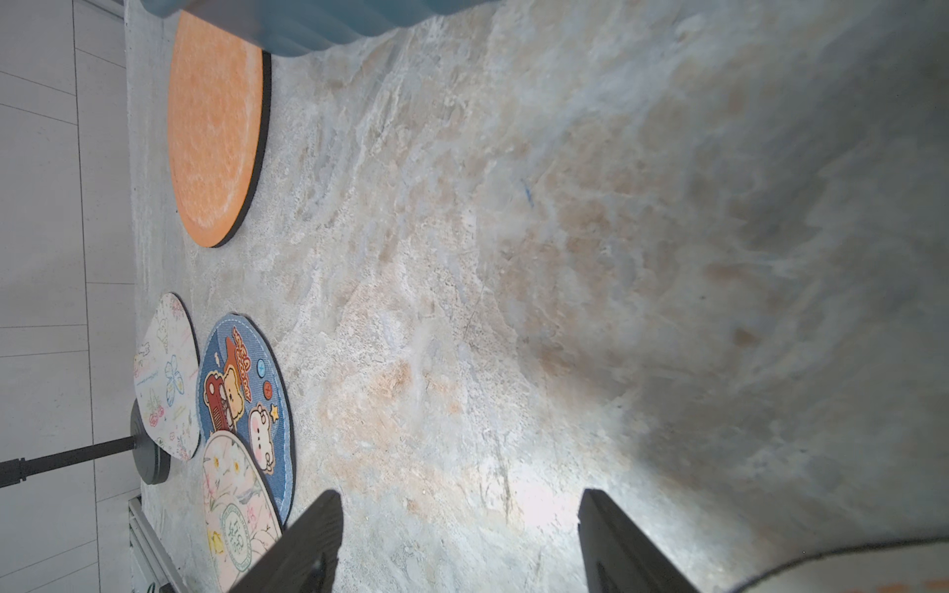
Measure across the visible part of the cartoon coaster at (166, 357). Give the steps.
Actual size ≈ 18.3 cm
Opposite edges: (163, 295), (168, 452)
Apparent size = √((168 − 163)² + (452 − 295)²) = 157 px
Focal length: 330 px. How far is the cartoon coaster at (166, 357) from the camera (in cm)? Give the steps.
Distance = focal length × actual size / apparent size = 330 × 18.3 / 157 = 38.5 cm
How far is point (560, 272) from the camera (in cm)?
12.1
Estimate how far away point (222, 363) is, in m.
0.309
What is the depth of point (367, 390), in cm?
18.8
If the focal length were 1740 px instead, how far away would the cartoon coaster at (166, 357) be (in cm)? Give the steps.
Distance = focal length × actual size / apparent size = 1740 × 18.3 / 157 = 202.8 cm
